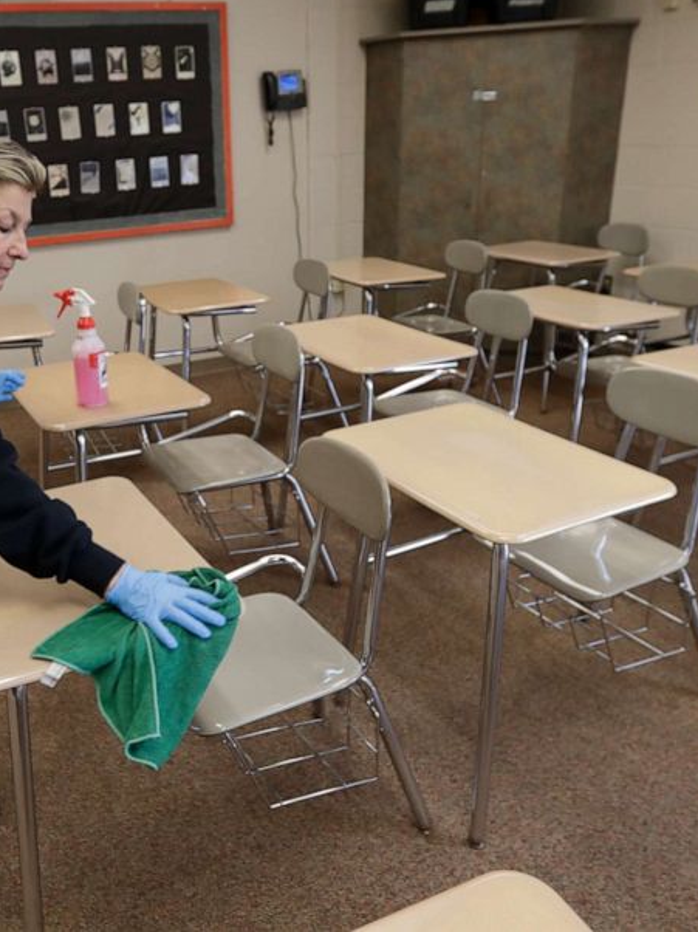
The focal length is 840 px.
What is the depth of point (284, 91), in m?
4.918
